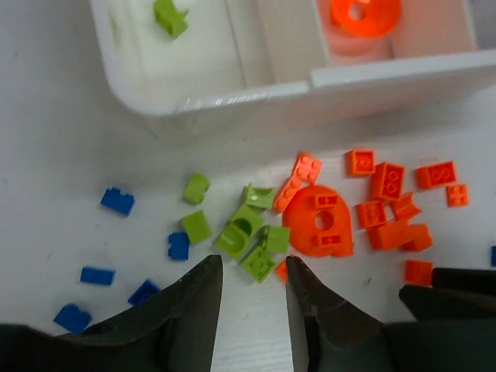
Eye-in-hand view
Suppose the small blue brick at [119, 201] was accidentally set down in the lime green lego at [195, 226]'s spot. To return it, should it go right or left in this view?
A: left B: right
A
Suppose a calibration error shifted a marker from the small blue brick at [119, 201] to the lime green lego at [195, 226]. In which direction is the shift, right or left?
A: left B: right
B
